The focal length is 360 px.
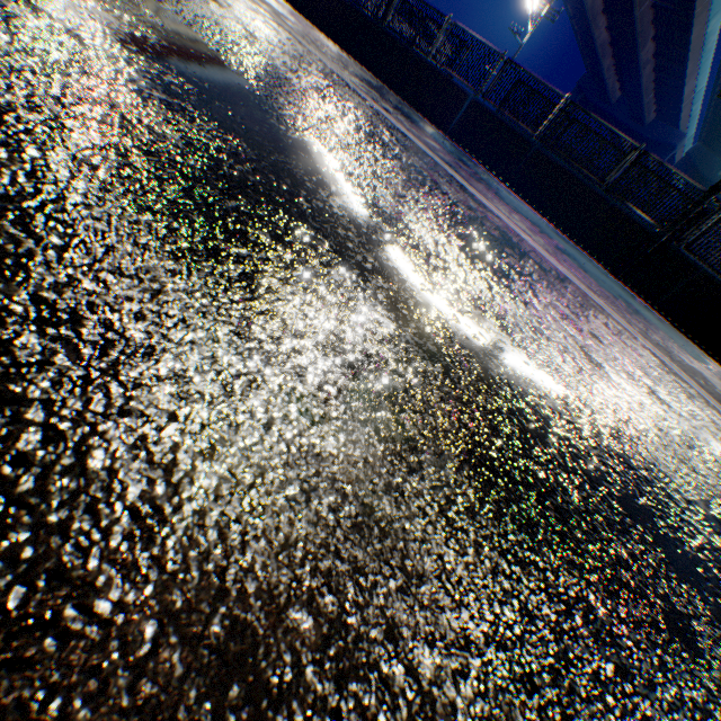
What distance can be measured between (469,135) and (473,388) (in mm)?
13447

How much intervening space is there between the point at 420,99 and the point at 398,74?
1437mm

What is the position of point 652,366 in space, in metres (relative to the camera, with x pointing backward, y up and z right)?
(-3.51, -0.06, 2.85)

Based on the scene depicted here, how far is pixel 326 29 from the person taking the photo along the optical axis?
14.7 m

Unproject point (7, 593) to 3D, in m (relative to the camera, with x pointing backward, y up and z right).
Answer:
(-0.37, -0.24, -0.37)

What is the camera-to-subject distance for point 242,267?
98cm

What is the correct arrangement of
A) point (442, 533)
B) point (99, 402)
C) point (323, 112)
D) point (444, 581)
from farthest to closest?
point (323, 112)
point (442, 533)
point (444, 581)
point (99, 402)

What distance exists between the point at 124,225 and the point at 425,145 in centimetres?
650

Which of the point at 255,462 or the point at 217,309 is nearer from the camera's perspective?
the point at 255,462

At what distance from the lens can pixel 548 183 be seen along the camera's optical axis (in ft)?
35.2

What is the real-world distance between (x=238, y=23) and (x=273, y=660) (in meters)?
5.58

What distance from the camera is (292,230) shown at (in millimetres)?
1289

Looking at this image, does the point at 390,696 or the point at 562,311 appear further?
the point at 562,311

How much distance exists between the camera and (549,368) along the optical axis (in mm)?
1790

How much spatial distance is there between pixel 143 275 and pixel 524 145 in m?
13.2

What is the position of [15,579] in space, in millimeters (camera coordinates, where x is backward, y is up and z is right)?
(-383, -233, -367)

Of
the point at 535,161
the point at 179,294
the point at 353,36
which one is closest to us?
the point at 179,294

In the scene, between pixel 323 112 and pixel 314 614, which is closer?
pixel 314 614

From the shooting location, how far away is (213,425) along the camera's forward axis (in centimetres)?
62

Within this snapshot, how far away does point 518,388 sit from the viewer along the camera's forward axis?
1.43 m

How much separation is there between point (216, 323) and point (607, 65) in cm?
5929

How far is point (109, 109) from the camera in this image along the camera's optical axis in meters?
1.16

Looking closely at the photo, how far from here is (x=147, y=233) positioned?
86 centimetres
